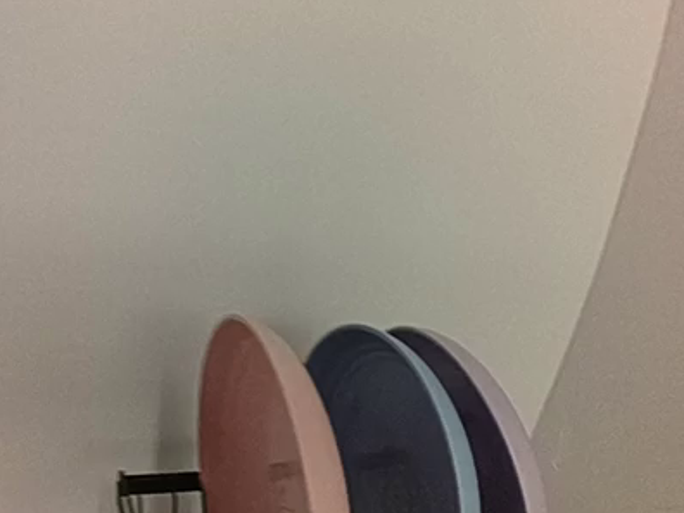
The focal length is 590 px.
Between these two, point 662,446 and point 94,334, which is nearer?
point 94,334

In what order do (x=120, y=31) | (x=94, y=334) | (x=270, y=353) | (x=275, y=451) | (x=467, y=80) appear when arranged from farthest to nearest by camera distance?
(x=467, y=80)
(x=94, y=334)
(x=120, y=31)
(x=275, y=451)
(x=270, y=353)

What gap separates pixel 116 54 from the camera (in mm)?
361

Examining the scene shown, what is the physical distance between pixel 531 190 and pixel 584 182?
7.3 cm

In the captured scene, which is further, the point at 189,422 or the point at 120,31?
the point at 189,422

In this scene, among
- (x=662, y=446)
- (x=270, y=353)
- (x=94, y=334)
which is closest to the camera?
(x=270, y=353)

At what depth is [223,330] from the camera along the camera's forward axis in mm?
316

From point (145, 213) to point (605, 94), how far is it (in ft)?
1.45

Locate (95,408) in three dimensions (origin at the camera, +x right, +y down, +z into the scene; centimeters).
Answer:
(-20.0, 12.1, 44.1)

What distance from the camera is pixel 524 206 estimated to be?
54.4 cm

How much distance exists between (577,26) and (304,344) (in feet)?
1.26

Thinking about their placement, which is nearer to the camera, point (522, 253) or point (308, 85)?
point (308, 85)

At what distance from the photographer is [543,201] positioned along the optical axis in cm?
55.2

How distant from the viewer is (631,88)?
0.55 m

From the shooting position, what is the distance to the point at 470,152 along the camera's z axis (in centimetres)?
50.0

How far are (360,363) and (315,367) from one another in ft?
0.18

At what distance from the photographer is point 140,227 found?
410 mm

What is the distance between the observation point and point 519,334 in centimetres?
60.4

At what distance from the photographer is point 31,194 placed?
369mm

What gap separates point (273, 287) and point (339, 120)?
141mm

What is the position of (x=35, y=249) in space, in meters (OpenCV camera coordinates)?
(-0.217, -0.007, 0.382)

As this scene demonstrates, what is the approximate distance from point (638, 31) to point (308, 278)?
417mm

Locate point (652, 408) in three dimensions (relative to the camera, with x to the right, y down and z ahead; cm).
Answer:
(31.7, 15.3, 53.7)
